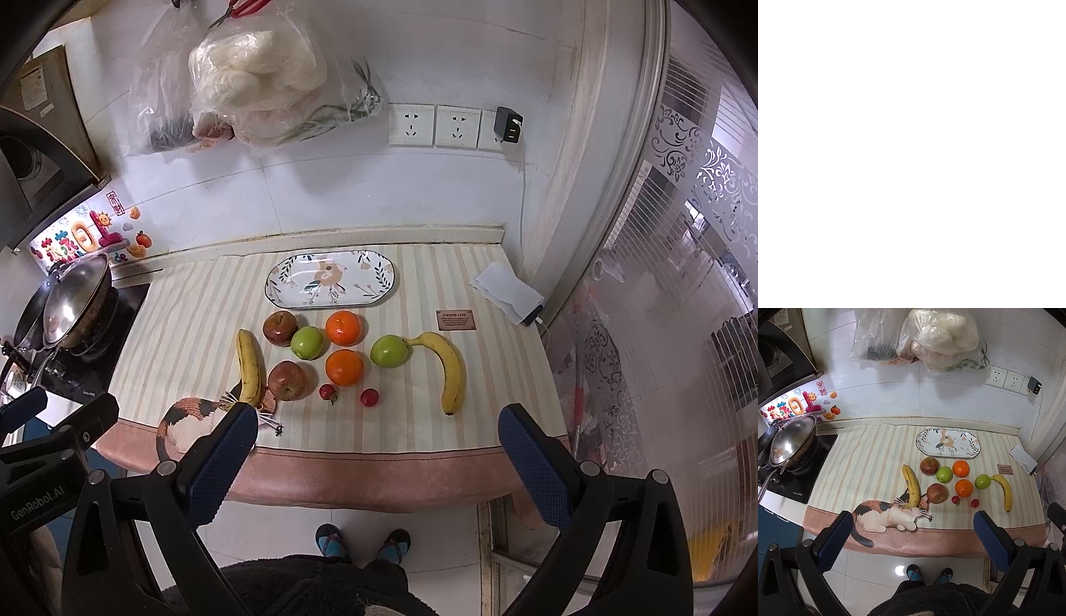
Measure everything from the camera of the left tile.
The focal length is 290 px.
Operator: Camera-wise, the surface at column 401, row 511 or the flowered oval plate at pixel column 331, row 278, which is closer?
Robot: the surface at column 401, row 511
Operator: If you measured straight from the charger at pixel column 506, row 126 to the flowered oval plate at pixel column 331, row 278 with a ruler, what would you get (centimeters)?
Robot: about 47.7 centimeters
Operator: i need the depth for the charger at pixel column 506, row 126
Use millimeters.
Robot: about 399 millimeters
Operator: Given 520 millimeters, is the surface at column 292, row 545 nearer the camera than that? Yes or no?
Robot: no
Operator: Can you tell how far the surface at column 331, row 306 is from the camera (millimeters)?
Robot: about 576 millimeters
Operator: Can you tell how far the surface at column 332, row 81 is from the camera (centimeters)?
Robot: about 32.5 centimeters
